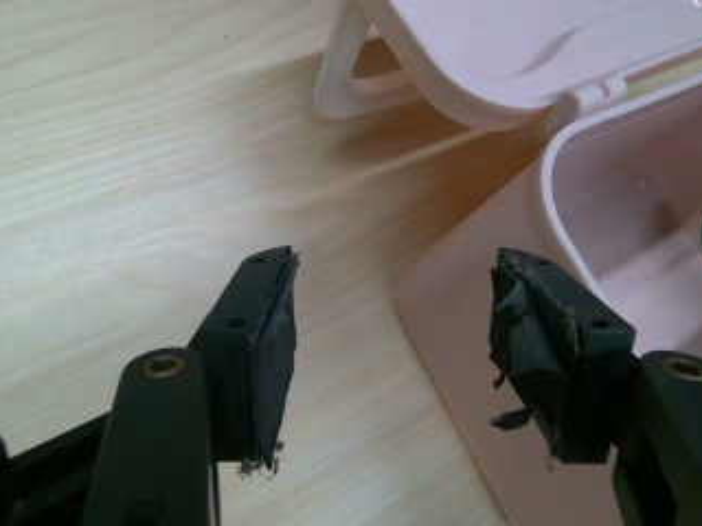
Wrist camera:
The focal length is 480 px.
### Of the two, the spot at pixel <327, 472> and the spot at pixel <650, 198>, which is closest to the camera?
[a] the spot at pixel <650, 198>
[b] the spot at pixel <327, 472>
[b]

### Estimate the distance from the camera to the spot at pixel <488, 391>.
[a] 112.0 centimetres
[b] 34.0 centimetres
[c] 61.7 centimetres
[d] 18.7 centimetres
[d]

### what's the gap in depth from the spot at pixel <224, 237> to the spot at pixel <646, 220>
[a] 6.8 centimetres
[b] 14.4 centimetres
[a]

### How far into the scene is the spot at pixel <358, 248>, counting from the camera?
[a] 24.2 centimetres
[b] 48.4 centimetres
[a]

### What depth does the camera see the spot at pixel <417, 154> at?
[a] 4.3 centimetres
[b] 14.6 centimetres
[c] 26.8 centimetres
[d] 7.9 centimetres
[c]

